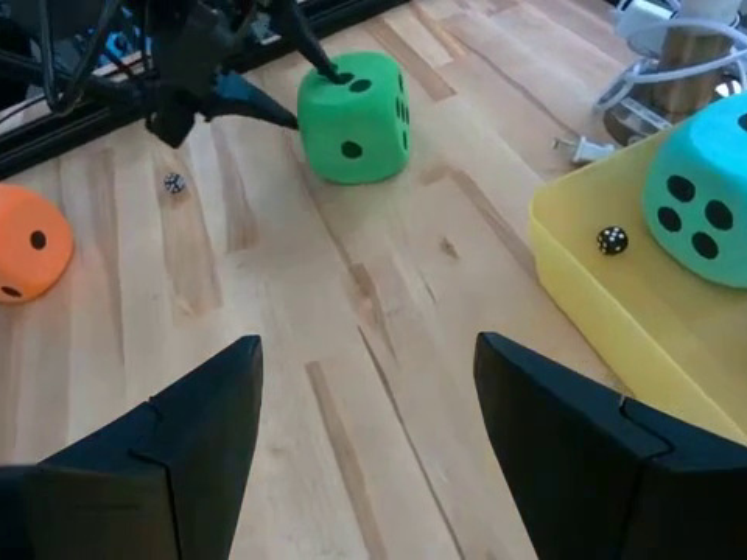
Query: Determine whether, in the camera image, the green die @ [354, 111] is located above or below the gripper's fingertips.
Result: above
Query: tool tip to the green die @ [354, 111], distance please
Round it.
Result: 31 cm
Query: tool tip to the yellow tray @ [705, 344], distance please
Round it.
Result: 27 cm
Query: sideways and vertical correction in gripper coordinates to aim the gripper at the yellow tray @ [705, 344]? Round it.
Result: right by 20 cm / down by 8 cm
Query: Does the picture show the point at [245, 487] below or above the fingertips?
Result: below
